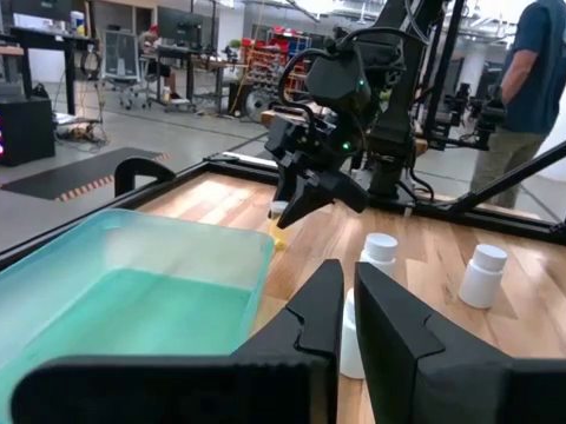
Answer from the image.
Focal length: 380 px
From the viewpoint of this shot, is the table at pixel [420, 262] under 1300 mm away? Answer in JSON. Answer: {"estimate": true}
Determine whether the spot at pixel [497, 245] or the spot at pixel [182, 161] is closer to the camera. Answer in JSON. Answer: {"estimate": "spot at pixel [497, 245]"}
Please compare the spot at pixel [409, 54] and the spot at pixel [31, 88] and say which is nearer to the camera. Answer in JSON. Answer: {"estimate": "spot at pixel [409, 54]"}
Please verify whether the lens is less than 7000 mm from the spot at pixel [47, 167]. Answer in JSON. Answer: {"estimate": true}
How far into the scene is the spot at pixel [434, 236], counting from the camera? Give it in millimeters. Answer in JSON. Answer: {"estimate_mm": 645}
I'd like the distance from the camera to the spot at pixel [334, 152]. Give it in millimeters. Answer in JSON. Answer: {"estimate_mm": 481}
